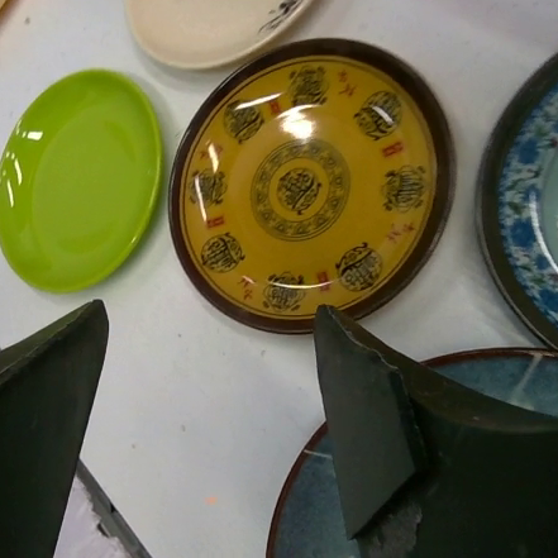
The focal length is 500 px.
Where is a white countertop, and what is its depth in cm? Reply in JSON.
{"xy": [206, 432], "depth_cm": 27.3}
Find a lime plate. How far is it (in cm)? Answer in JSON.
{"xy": [80, 179], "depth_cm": 34.1}
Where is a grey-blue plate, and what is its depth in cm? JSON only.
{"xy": [319, 508], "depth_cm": 21.8}
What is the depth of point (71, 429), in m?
0.12
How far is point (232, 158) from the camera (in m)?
0.28
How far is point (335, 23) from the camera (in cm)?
26.7
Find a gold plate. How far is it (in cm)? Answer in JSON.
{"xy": [313, 179], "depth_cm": 25.8}
